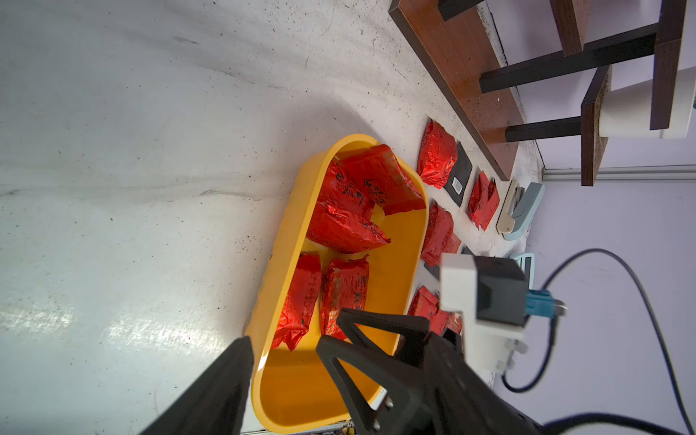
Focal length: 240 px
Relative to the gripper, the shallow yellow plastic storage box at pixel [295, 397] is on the left.
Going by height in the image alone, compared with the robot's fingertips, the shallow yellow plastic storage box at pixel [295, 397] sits lower.
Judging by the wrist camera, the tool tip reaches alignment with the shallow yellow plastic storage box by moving down.
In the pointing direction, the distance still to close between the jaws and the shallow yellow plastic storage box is 70 millimeters.
